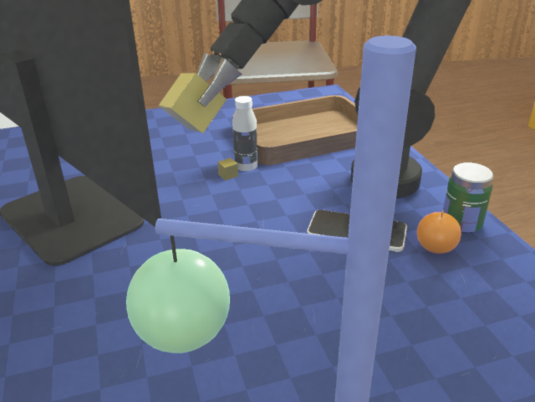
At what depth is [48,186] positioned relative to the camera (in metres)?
0.830

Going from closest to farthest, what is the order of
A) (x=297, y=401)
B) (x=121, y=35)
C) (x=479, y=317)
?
(x=121, y=35) → (x=297, y=401) → (x=479, y=317)

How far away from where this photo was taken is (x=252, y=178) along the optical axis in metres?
1.008

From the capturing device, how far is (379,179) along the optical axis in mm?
265

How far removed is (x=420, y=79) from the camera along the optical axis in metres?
0.856

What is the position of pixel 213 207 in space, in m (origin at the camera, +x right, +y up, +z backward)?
(-0.093, -0.011, -0.928)

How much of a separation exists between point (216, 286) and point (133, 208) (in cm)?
37.9

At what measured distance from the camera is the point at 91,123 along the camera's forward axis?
2.227 feet

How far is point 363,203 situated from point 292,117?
97.4 cm

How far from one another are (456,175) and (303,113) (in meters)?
0.493

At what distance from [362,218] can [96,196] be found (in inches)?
29.59

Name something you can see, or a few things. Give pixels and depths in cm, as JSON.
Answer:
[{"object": "monitor", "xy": [77, 122], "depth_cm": 71.3}, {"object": "tray", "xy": [304, 126], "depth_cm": 118.9}]

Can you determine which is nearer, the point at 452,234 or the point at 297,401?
the point at 297,401

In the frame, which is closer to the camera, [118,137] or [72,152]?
[118,137]

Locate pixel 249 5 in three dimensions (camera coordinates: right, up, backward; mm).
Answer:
(-26, 278, -765)

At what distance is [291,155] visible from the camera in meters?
1.057

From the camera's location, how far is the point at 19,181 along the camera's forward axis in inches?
39.89

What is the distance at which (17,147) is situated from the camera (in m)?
1.131
